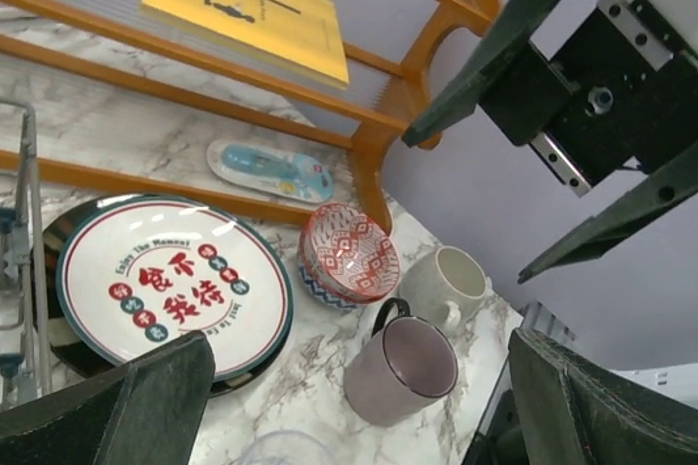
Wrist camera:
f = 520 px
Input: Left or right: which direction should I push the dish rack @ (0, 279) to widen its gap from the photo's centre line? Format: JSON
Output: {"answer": "left"}
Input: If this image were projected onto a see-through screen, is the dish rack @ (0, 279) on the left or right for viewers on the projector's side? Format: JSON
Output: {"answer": "left"}
